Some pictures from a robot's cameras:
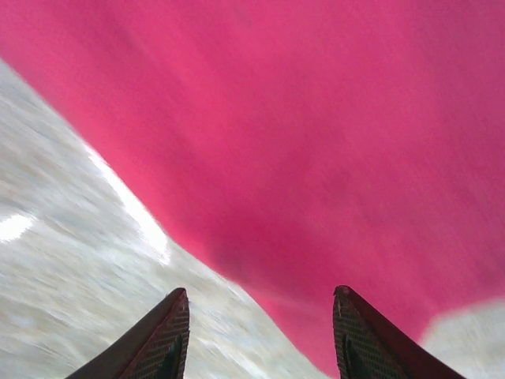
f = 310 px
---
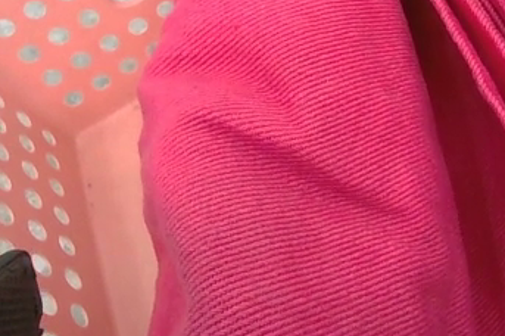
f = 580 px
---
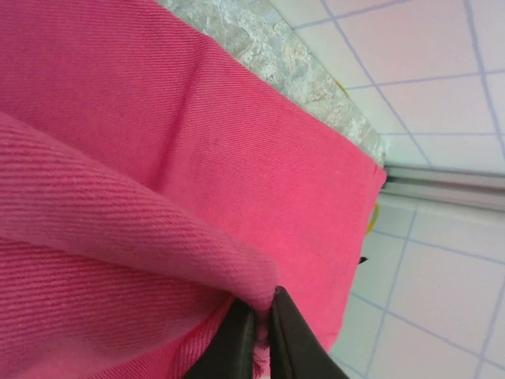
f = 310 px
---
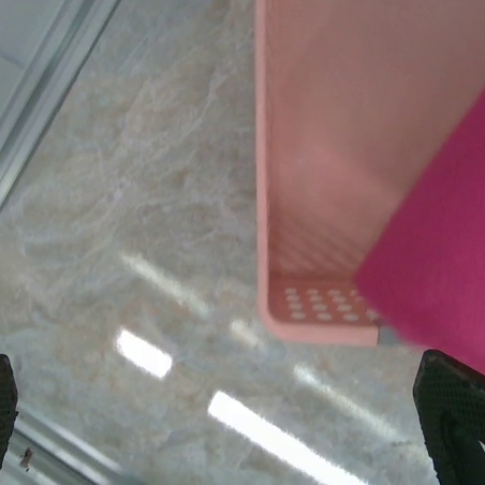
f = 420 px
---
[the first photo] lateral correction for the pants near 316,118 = 21 mm to the right.
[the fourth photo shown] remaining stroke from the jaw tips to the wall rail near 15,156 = 254 mm.
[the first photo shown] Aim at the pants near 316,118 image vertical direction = Up.
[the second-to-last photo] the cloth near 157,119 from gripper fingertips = 113 mm.
